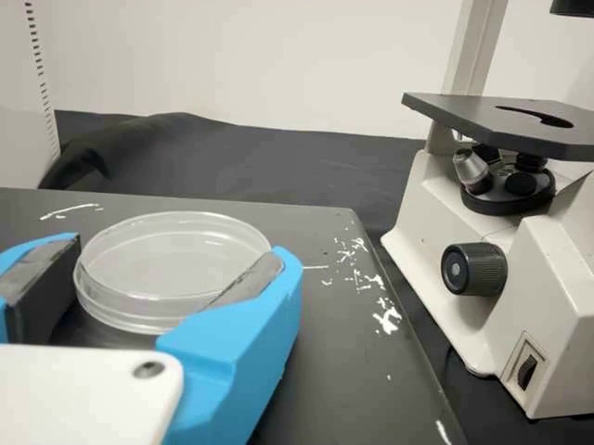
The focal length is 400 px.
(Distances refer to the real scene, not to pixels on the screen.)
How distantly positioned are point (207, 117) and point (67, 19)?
0.382 meters

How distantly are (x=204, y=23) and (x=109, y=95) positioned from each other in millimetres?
311

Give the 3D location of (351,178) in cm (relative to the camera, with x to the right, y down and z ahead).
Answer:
(9.5, -7.7, 71.5)

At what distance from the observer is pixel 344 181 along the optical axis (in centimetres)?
69.8

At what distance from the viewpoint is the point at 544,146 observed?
0.867 feet

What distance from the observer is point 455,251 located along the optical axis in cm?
32.1

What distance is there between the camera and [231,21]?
93.7 cm

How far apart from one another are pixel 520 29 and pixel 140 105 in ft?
2.981

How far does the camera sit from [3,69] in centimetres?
46.4

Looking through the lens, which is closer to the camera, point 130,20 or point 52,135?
point 52,135

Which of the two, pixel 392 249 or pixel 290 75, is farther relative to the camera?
pixel 290 75

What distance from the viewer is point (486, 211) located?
0.354 metres

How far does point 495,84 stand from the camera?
3.118 ft

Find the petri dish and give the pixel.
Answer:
[168, 255]

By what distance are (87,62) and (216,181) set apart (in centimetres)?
61.0

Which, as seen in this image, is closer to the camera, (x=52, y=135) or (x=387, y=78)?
(x=52, y=135)

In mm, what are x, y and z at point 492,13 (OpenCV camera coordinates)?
(199, -213, 418)

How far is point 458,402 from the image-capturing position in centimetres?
28.9
